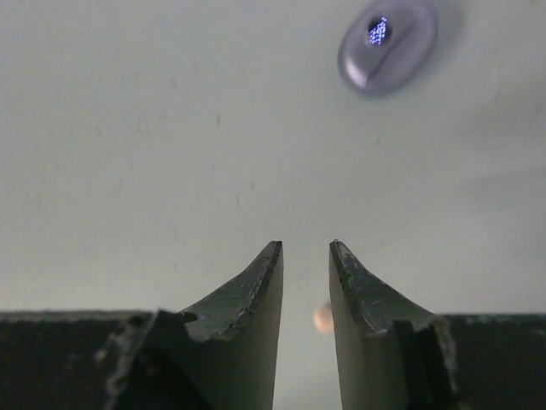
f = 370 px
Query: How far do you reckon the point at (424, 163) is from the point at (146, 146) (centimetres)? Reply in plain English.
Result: Taking depth into account, the point at (424, 163) and the point at (146, 146) are 18.8 centimetres apart.
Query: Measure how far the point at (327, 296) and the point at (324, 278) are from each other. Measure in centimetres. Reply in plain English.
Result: The vector from the point at (327, 296) to the point at (324, 278) has a length of 1.4 centimetres.
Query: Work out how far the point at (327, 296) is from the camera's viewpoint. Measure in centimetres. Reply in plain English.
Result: Along the camera's viewing axis, the point at (327, 296) is 25.8 centimetres out.
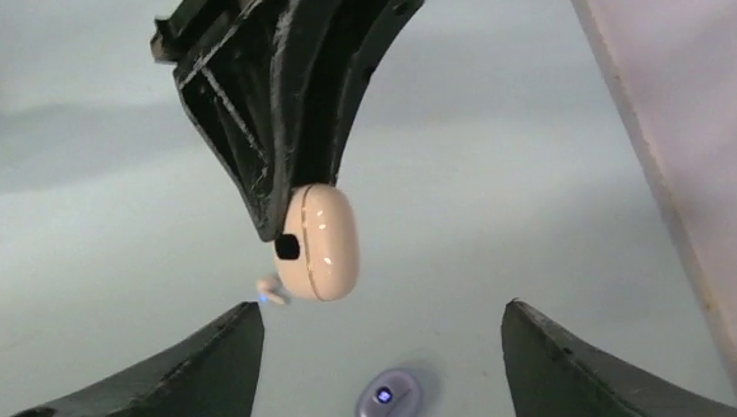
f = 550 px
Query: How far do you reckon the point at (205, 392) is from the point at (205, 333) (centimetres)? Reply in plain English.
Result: Taking depth into account, the point at (205, 392) and the point at (205, 333) are 1.6 centimetres apart.
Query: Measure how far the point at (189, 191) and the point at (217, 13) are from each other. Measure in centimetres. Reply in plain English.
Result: The vector from the point at (189, 191) to the point at (217, 13) has a length of 33.8 centimetres.
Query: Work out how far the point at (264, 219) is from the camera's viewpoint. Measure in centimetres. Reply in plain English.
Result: Along the camera's viewing axis, the point at (264, 219) is 25.1 centimetres out.
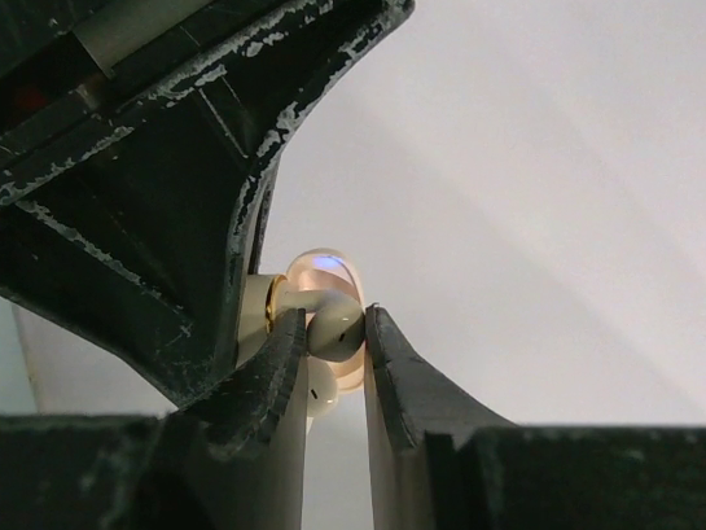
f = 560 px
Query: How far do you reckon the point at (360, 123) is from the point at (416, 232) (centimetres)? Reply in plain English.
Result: Taking depth into account, the point at (360, 123) and the point at (416, 232) are 13.3 centimetres apart.
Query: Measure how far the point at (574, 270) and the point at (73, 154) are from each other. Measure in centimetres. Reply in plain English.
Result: The vector from the point at (574, 270) to the point at (73, 154) has a length of 56.8 centimetres.
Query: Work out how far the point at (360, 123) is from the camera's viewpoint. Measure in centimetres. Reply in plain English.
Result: Along the camera's viewing axis, the point at (360, 123) is 60.6 centimetres out.
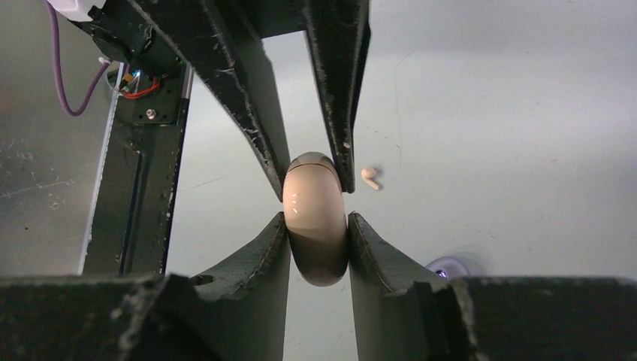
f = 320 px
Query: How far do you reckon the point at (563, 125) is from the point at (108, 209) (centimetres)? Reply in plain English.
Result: Taking depth into account, the point at (563, 125) and the point at (108, 209) are 62.1 centimetres apart.
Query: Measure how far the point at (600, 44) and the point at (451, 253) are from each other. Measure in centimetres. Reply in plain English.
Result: The vector from the point at (600, 44) to the point at (451, 253) has a length of 32.9 centimetres.
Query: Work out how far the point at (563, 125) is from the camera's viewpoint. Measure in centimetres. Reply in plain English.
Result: Along the camera's viewing axis, the point at (563, 125) is 39.5 centimetres out.
